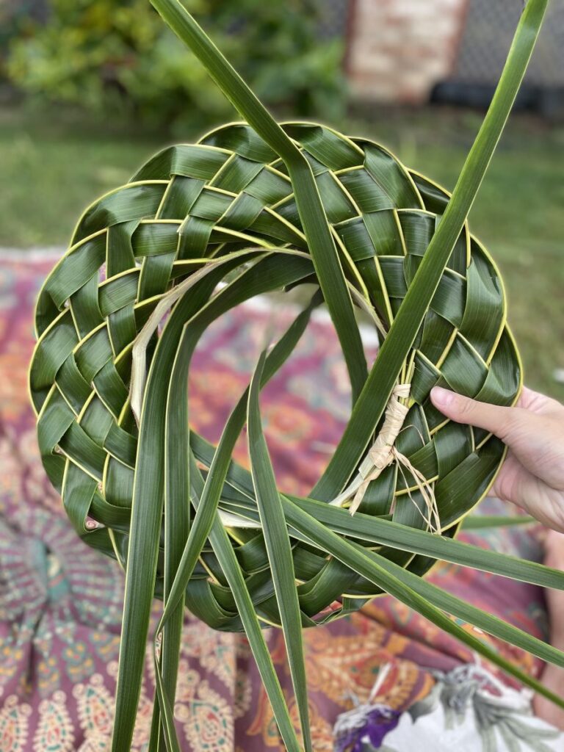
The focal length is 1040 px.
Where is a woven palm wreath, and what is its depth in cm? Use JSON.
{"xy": [264, 258], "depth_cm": 78.5}
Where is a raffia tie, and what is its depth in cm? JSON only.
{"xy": [388, 457], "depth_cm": 73.0}
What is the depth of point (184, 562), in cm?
70.2
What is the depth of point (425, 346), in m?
0.72
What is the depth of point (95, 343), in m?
0.73
